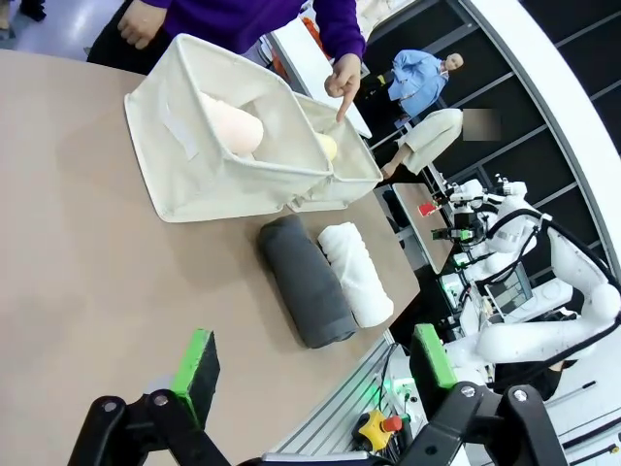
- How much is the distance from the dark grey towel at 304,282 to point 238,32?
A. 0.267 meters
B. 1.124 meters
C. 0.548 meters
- C
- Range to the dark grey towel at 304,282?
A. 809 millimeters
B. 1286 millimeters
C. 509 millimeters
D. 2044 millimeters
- C
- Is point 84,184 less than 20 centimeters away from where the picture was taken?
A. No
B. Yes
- A
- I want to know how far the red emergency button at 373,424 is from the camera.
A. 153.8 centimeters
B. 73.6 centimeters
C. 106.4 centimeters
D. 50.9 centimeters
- B
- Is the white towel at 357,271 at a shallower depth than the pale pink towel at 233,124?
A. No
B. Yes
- A
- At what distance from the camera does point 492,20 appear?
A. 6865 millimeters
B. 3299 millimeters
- B
